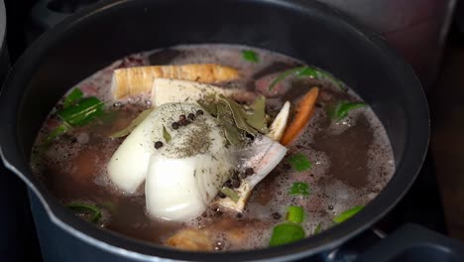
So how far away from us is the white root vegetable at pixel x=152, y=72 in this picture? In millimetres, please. Looks like 804 mm.
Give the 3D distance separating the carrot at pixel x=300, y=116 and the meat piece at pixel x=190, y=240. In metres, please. Roughly 0.147 m.
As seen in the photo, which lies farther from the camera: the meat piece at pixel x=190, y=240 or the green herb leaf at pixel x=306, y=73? It would be the green herb leaf.
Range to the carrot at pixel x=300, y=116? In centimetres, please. Estimated at 78.5 cm.
